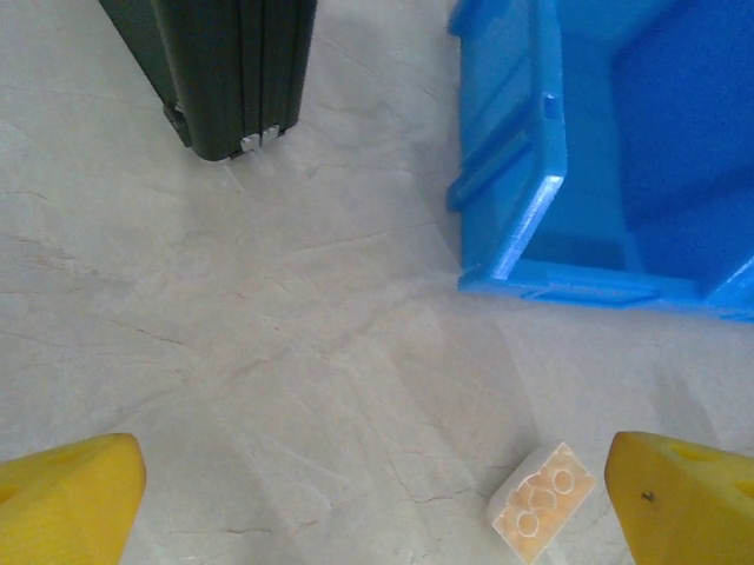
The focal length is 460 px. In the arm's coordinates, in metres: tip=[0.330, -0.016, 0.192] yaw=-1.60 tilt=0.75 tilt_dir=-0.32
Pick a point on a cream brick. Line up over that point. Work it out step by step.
Cream brick: at (542, 516)
Spot straight below the gripper: (291, 426)
Gap right in the image: about 0.138 m
Gap up in the image: about -0.051 m
Image right, in the arm's axes = (cos(yaw), sin(yaw)) = (cos(-1.60), sin(-1.60)) = (-0.029, -1.000)
Image up, in the arm's axes = (-sin(yaw), cos(yaw)) = (1.000, -0.029)
Move = gap right * image right + gap up * image up = 0.138 * (-0.029, -1.000) + (-0.051) * (1.000, -0.029) = (-0.055, -0.137) m
New position = tip + move = (0.330, -0.016) + (-0.055, -0.137) = (0.275, -0.153) m
Length of the move = sqrt((-0.055)^2 + (-0.137)^2) = 0.148 m
Lined up before the move (within 0.02 m)? 0.148 >= 0.02, so no
